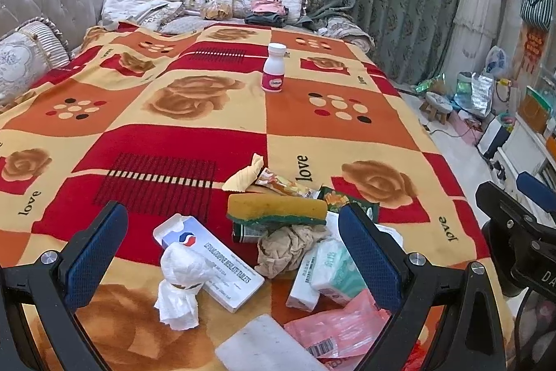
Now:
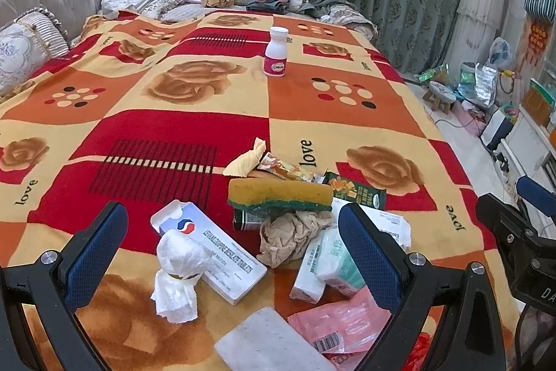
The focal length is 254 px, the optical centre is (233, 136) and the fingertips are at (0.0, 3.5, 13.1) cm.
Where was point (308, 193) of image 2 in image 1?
[303, 208]
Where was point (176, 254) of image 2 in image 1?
[179, 265]
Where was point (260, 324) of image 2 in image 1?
[258, 330]
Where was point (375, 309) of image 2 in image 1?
[369, 314]
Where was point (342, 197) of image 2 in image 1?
[337, 211]
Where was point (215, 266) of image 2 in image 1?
[215, 277]
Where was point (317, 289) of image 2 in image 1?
[312, 298]
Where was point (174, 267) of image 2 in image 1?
[177, 277]
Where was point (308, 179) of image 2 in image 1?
[304, 194]
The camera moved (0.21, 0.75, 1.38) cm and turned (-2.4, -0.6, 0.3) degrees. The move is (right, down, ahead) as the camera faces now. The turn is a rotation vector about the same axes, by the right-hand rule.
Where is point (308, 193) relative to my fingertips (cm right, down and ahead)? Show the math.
Same point in image 1: (303, 208)
Lens distortion: small
Without the rotation = (303, 208) rotated by (2.4, 0.6, -0.3) degrees = (305, 196)
Shift in x = 305 - 308 = -3 px, too small to triangulate
Depth: about 22.8 cm
Right of the camera: about 7.0 cm
Down from the camera: about 5.4 cm
Offset = (right, down, depth) - fingertips = (7.0, 5.4, 22.8) - (0.0, 3.5, 13.1) = (7.0, 1.9, 9.7) cm
Is that point where the fingertips would close? no
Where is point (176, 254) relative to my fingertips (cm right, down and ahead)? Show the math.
Same point in image 1: (179, 265)
Lens distortion: too large to triangulate
Depth: about 17.5 cm
Right of the camera: about -4.4 cm
Down from the camera: about 9.0 cm
Offset = (right, down, depth) - fingertips = (-4.4, 9.0, 17.5) - (0.0, 3.5, 13.1) = (-4.4, 5.5, 4.4) cm
Is that point where the fingertips would close? no
